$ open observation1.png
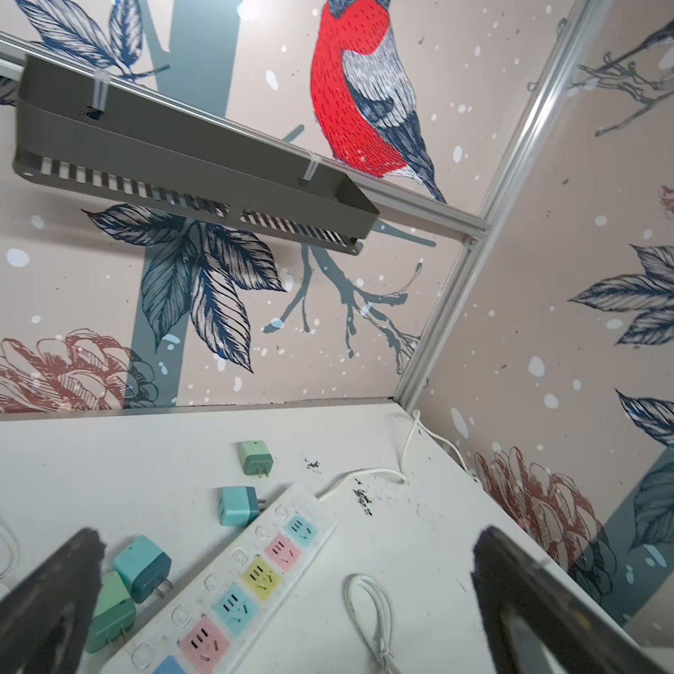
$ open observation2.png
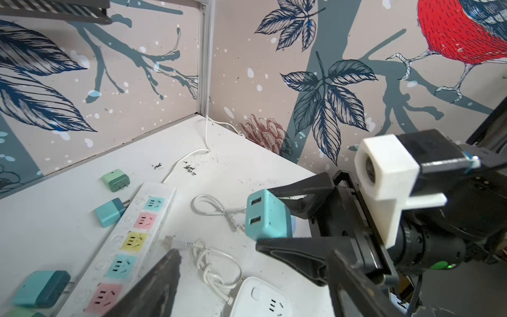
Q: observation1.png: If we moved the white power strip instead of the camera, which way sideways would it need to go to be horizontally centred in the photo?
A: right
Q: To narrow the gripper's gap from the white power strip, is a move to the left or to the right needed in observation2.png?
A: left
